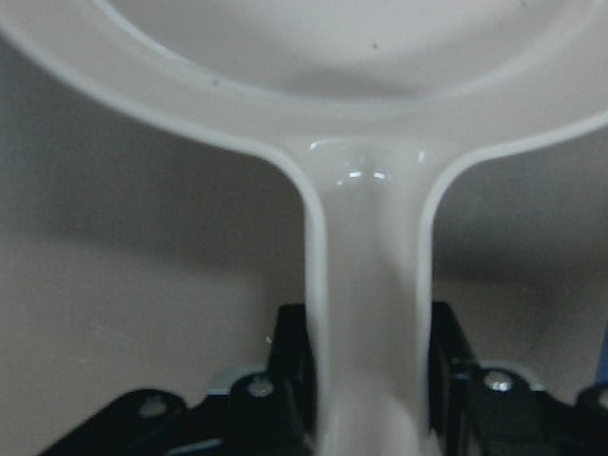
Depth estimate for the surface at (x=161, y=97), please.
5.8 inches

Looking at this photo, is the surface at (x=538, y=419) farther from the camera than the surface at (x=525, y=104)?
no

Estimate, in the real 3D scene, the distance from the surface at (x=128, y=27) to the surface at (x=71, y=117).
1.8 inches

